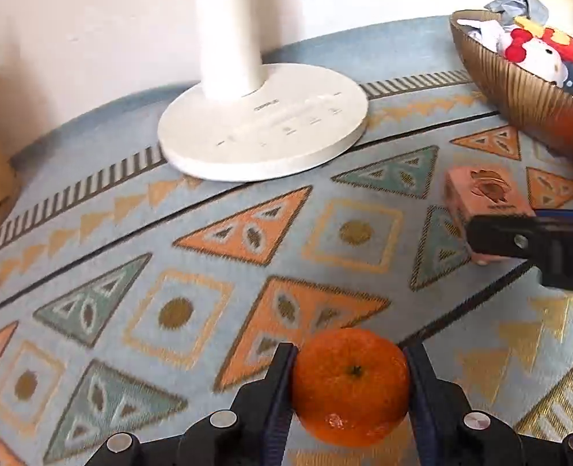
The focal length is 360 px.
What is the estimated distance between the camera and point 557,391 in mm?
115

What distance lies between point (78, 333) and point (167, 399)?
70mm

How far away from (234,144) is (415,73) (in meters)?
0.218

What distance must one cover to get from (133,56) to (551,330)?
389 millimetres

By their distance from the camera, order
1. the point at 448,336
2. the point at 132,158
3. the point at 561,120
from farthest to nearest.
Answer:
the point at 132,158 > the point at 561,120 > the point at 448,336

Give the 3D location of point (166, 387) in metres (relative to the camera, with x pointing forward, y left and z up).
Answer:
(0.144, 0.057, -0.068)

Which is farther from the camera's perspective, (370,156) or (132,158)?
(132,158)

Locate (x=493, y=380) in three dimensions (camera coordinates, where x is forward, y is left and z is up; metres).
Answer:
(0.127, -0.090, -0.065)

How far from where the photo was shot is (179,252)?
7.66 inches

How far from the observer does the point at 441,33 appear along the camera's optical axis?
1.197ft

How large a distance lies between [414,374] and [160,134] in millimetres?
239

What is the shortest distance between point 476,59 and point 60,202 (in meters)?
0.330

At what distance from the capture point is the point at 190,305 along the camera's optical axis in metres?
0.171

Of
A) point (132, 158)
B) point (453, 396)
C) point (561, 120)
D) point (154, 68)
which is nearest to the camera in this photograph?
point (453, 396)

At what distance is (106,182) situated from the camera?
0.249m

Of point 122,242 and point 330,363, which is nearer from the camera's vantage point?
point 330,363

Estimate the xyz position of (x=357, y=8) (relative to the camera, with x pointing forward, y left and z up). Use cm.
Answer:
(33.2, -6.7, 25.3)

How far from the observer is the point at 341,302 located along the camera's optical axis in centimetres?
16.3

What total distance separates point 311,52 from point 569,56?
0.254 meters

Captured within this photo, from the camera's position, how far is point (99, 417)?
13.5 centimetres

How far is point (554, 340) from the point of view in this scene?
0.434ft

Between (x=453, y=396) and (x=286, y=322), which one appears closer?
(x=453, y=396)

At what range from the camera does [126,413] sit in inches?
5.36
